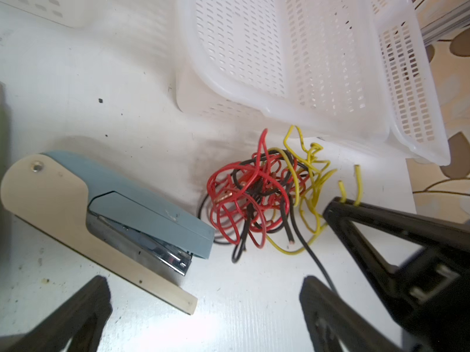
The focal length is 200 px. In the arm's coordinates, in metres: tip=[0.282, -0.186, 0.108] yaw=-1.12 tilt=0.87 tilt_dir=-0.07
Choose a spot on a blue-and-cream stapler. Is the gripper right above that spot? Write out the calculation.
Blue-and-cream stapler: pixel (107, 210)
Going straight down, the gripper lands at: (157, 266)
Gap right in the image ~ -0.041 m
Gap up in the image ~ 0.040 m
Image right, in the arm's axes = (cos(yaw), sin(yaw)) = (cos(-1.12), sin(-1.12)) = (0.436, -0.900)
Image up, in the arm's axes = (-sin(yaw), cos(yaw)) = (0.900, 0.436)
Move = gap right * image right + gap up * image up = -0.041 * (0.436, -0.900) + 0.040 * (0.900, 0.436) = (0.018, 0.054) m
New position = tip + move = (0.282, -0.186) + (0.018, 0.054) = (0.300, -0.132) m
Length of the move = sqrt(0.018**2 + 0.054**2) = 0.057 m
Lined up (within 0.02 m)? 0.057 >= 0.02, so no
